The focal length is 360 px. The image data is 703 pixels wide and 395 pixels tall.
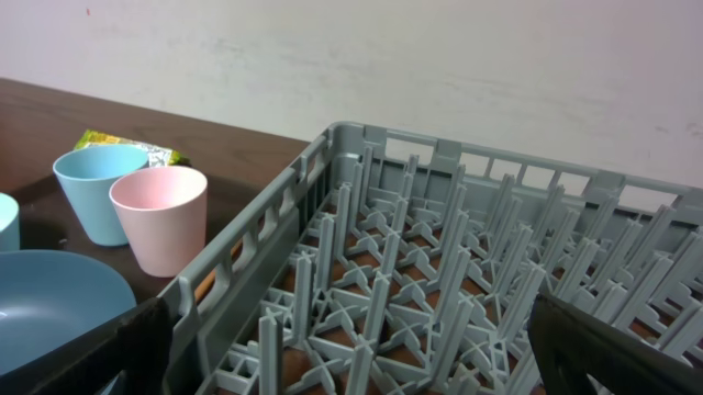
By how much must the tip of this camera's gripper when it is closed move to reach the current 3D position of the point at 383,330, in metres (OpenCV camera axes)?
(0.030, 0.077, 0.200)

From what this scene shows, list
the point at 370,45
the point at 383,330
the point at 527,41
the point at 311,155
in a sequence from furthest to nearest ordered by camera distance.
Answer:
the point at 370,45 → the point at 527,41 → the point at 311,155 → the point at 383,330

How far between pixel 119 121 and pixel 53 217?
32.1cm

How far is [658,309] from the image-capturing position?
341 mm

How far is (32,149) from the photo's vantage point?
1.678 feet

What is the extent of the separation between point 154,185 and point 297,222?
0.448ft

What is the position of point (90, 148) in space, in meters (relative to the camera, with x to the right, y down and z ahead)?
(-0.252, -0.046, 0.346)

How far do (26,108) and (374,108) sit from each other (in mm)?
635

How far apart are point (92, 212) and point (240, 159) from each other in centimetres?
25.8

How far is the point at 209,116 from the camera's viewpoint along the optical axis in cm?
68.1

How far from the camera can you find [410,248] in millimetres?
388

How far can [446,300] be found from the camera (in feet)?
0.942

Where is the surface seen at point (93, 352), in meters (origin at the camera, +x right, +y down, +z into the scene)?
(-0.048, 0.029, 0.066)

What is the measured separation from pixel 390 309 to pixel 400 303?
0.017 m

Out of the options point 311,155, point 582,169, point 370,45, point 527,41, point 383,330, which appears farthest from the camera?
point 370,45

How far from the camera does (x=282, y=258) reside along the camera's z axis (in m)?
0.334

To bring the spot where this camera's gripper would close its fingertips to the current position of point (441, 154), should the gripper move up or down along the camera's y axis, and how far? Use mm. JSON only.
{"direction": "up", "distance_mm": 86}

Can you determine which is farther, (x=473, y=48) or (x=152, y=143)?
(x=152, y=143)

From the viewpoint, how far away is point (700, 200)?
1.306 ft

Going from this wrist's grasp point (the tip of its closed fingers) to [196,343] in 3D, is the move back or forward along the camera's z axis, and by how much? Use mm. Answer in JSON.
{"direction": "forward", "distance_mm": 126}

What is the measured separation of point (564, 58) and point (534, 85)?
0.047 meters

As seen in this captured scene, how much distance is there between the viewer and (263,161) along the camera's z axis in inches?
22.02

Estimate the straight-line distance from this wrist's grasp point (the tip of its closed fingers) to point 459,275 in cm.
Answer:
20.0

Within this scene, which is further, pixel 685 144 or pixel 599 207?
pixel 685 144

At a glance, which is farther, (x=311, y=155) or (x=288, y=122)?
(x=288, y=122)

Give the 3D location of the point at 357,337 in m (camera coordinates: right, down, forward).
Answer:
(0.008, 0.112, 0.280)

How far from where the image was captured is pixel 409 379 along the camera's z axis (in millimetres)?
259
